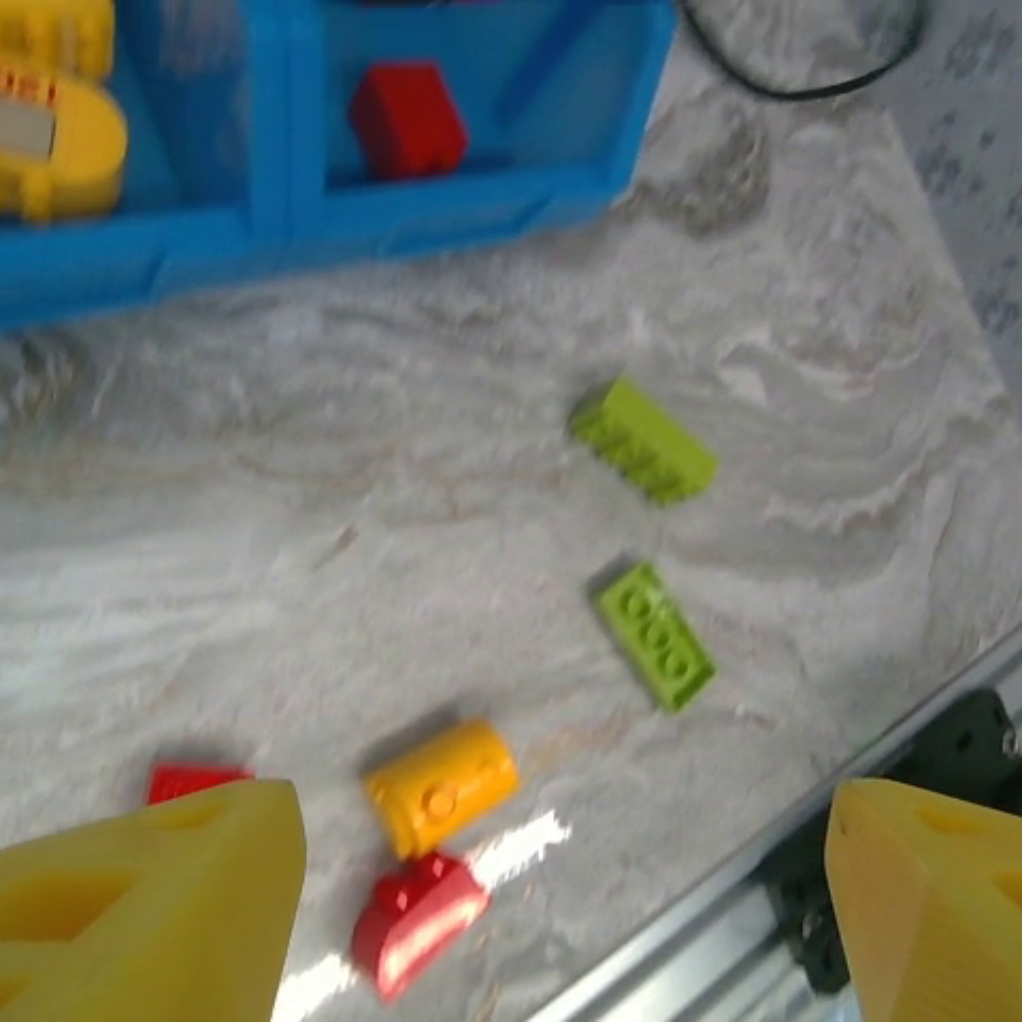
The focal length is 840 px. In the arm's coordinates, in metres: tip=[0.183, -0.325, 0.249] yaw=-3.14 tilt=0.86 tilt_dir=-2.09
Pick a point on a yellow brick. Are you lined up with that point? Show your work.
Yellow brick: pixel (441, 786)
Spot straight below the gripper: (230, 770)
Error right in the image: about 0.067 m
Error up in the image: about -0.005 m
Image right, in the arm's axes = (cos(yaw), sin(yaw)) = (cos(-3.14), sin(-3.14)) = (-1.000, -0.002)
Image up, in the arm's axes = (-sin(yaw), cos(yaw)) = (0.002, -1.000)
Move = error right * image right + error up * image up = 0.067 * (-1.000, -0.002) + (-0.005) * (0.002, -1.000) = (-0.067, 0.005) m
New position = tip + move = (0.183, -0.325) + (-0.067, 0.005) = (0.116, -0.320) m
Length of the move = sqrt((-0.067)^2 + 0.005^2) = 0.067 m
Lined up (within 0.02 m)? 0.067 >= 0.02, so no
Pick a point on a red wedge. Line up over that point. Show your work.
Red wedge: pixel (418, 922)
Spot straight below the gripper: (230, 770)
Error right in the image: about 0.060 m
Error up in the image: about -0.049 m
Image right, in the arm's axes = (cos(yaw), sin(yaw)) = (cos(-3.14), sin(-3.14)) = (-1.000, -0.002)
Image up, in the arm's axes = (-sin(yaw), cos(yaw)) = (0.002, -1.000)
Move = error right * image right + error up * image up = 0.060 * (-1.000, -0.002) + (-0.049) * (0.002, -1.000) = (-0.060, 0.049) m
New position = tip + move = (0.183, -0.325) + (-0.060, 0.049) = (0.123, -0.276) m
Length of the move = sqrt((-0.060)^2 + 0.049^2) = 0.077 m
Lined up before moving (within 0.02 m)? 0.077 >= 0.02, so no
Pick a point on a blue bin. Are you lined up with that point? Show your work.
Blue bin: pixel (394, 211)
Spot straight below the gripper: (230, 770)
Error right in the image: about 0.027 m
Error up in the image: about 0.194 m
Image right, in the arm's axes = (cos(yaw), sin(yaw)) = (cos(-3.14), sin(-3.14)) = (-1.000, -0.002)
Image up, in the arm's axes = (-sin(yaw), cos(yaw)) = (0.002, -1.000)
Move = error right * image right + error up * image up = 0.027 * (-1.000, -0.002) + 0.194 * (0.002, -1.000) = (-0.027, -0.194) m
New position = tip + move = (0.183, -0.325) + (-0.027, -0.194) = (0.156, -0.519) m
Length of the move = sqrt((-0.027)^2 + (-0.194)^2) = 0.196 m
Lined up (within 0.02 m)? 0.196 >= 0.02, so no
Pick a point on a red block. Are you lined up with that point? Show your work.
Red block: pixel (411, 118)
Spot straight below the gripper: (230, 770)
Error right in the image: about 0.036 m
Error up in the image: about 0.253 m
Image right, in the arm's axes = (cos(yaw), sin(yaw)) = (cos(-3.14), sin(-3.14)) = (-1.000, -0.002)
Image up, in the arm's axes = (-sin(yaw), cos(yaw)) = (0.002, -1.000)
Move = error right * image right + error up * image up = 0.036 * (-1.000, -0.002) + 0.253 * (0.002, -1.000) = (-0.035, -0.253) m
New position = tip + move = (0.183, -0.325) + (-0.035, -0.253) = (0.148, -0.578) m
Length of the move = sqrt((-0.035)^2 + (-0.253)^2) = 0.255 m
Lined up (within 0.02 m)? 0.255 >= 0.02, so no
